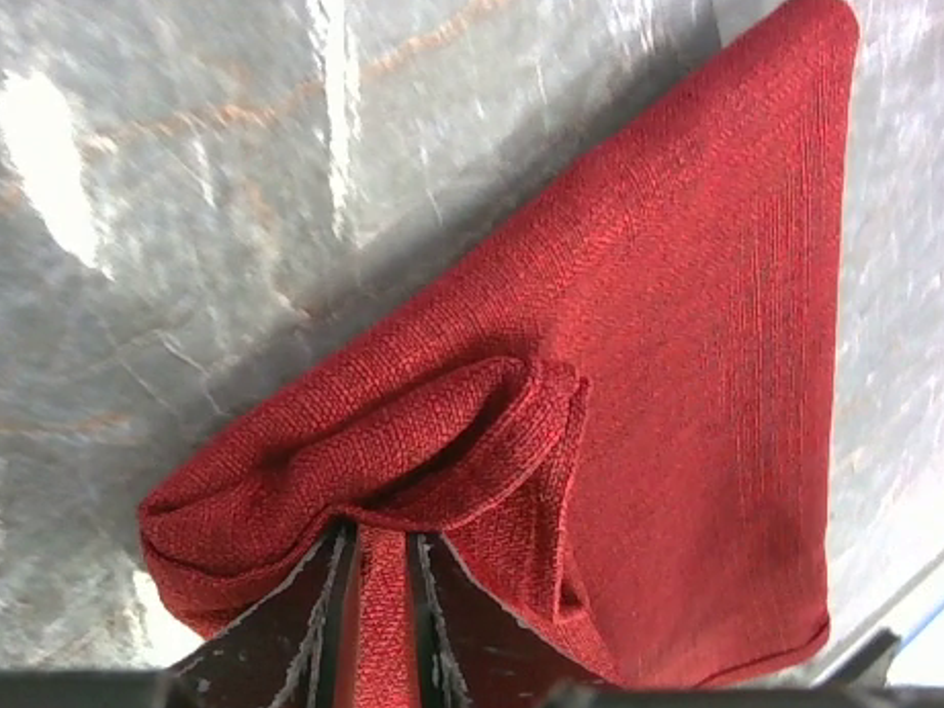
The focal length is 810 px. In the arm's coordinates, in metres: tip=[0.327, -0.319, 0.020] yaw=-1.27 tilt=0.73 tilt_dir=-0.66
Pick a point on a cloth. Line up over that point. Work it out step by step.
Cloth: pixel (596, 406)
Spot straight below the gripper: (379, 535)
Gap right in the picture ≈ 0.066 m
Gap up in the picture ≈ 0.006 m
Picture right, in the arm's axes = (cos(yaw), sin(yaw)) = (cos(-1.27), sin(-1.27)) = (0.296, -0.955)
Picture up, in the arm's axes = (-sin(yaw), cos(yaw)) = (0.955, 0.296)
Move = gap right × picture right + gap up × picture up = 0.066 × (0.296, -0.955) + 0.006 × (0.955, 0.296) = (0.025, -0.061) m
Goal = tip + move = (0.327, -0.319) + (0.025, -0.061) = (0.352, -0.380) m
Length of the move = √(0.025² + (-0.061)²) = 0.066 m
Already lined up (within 0.02 m)? 0.066 ≥ 0.02, so no
